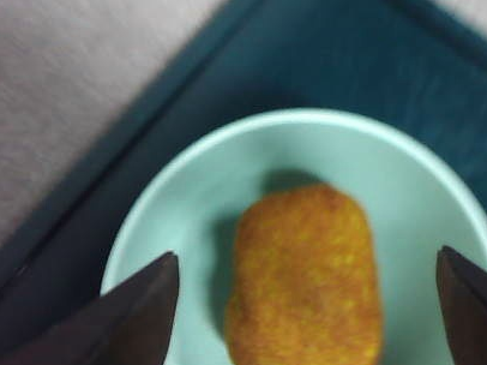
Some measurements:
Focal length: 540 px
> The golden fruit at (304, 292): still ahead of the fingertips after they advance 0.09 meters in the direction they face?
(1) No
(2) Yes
1
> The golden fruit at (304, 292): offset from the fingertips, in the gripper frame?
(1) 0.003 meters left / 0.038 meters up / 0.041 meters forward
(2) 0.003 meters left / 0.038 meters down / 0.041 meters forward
2
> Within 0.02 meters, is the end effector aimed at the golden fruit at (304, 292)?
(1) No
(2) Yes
1
